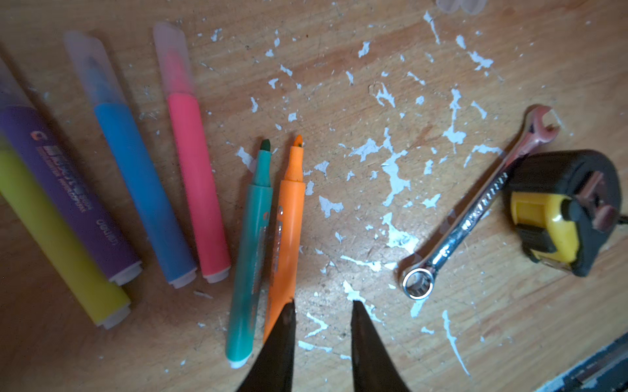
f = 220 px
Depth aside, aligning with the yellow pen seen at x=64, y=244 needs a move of 129 mm left and 14 mm up.
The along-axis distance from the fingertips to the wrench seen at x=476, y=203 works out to 69 mm.
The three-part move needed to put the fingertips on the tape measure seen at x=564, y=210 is 146 mm right, 19 mm up and 47 mm forward.
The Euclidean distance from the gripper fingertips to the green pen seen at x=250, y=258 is 52 mm.
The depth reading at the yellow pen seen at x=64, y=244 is 112 mm.
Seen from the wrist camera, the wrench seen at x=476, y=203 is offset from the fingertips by 110 mm right.
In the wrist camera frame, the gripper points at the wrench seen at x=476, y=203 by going up.
